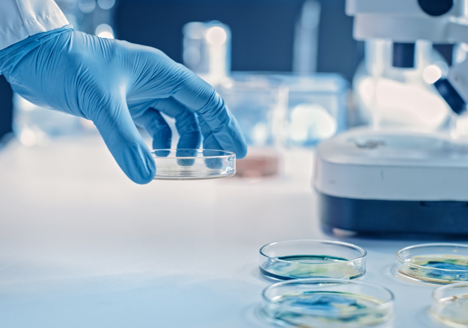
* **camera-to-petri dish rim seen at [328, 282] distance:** 27 in
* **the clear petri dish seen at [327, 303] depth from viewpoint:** 26 in
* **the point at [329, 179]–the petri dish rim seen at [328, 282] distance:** 7 in
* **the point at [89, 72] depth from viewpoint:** 29 in
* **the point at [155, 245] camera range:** 33 in
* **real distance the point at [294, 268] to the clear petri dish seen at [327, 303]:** 3 in
